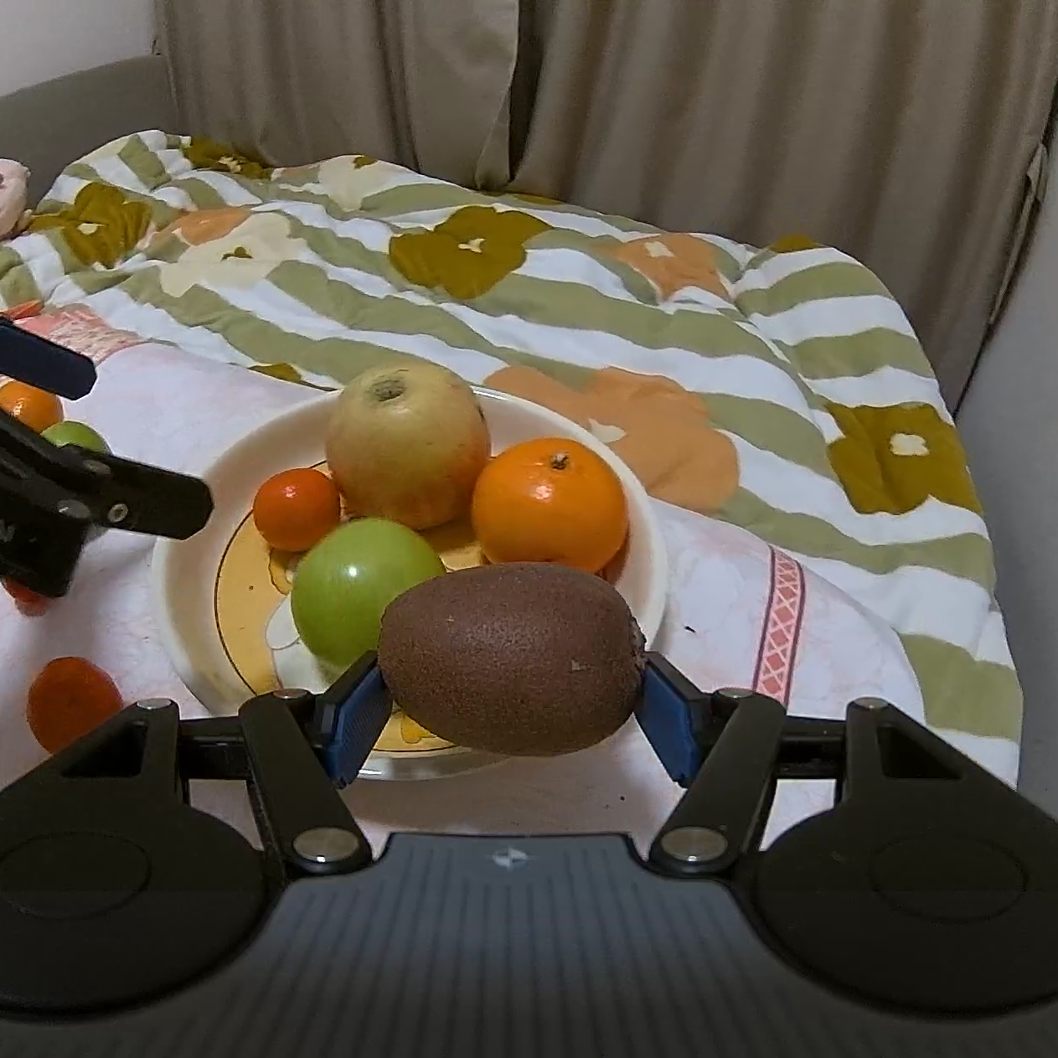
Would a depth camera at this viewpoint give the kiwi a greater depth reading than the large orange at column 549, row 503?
no
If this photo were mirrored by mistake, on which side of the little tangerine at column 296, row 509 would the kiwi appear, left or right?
left
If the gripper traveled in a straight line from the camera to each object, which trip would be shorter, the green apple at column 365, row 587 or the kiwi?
the kiwi
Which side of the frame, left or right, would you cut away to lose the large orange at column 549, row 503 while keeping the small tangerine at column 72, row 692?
right
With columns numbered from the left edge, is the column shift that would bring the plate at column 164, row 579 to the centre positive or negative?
positive
